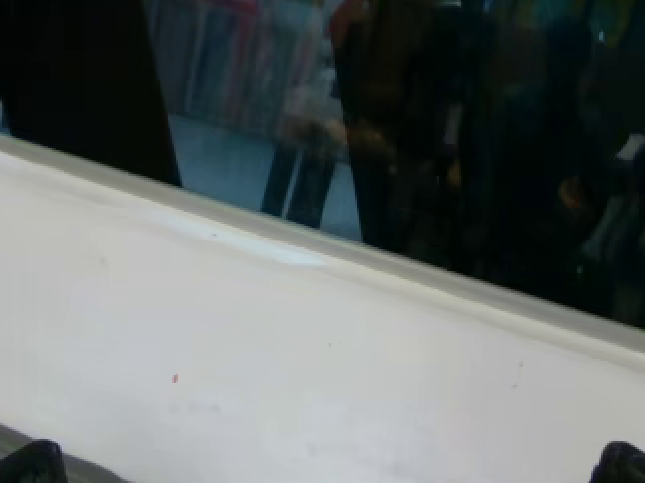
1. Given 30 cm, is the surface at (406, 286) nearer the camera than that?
no
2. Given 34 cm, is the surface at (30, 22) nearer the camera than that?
no
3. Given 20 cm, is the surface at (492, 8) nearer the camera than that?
no
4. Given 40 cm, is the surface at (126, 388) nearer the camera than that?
no
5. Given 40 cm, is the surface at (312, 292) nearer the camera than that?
no
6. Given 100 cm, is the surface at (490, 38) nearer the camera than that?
yes
